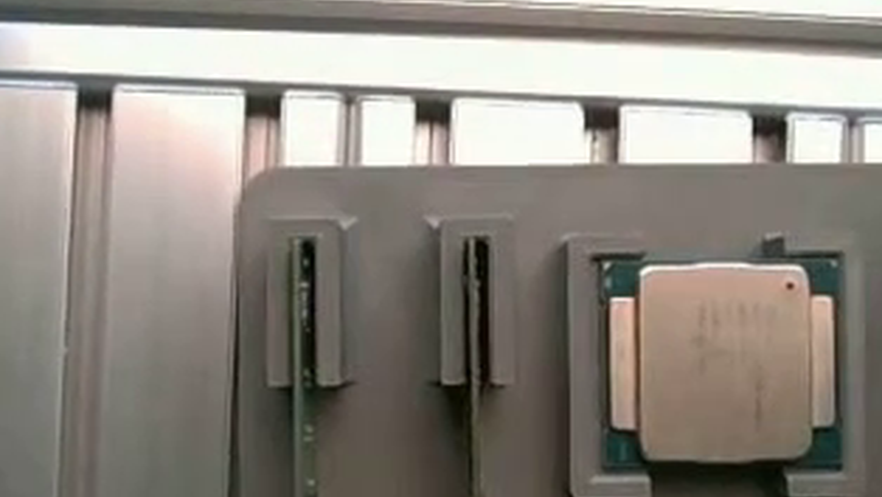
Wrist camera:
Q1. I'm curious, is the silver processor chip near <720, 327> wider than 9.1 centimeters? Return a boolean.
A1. false

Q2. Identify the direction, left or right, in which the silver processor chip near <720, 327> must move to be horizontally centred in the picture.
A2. left

